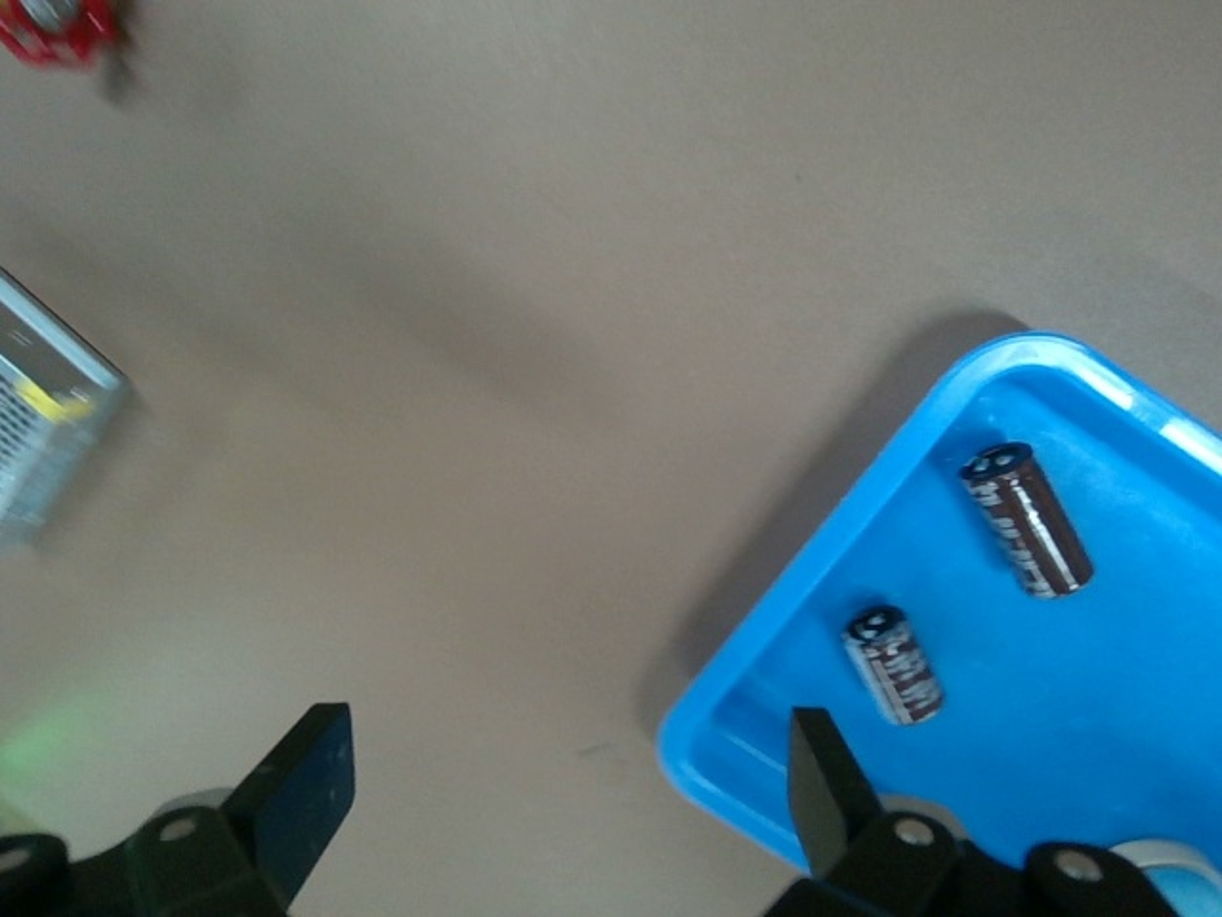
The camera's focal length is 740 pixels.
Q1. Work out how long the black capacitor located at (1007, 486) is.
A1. 67 millimetres

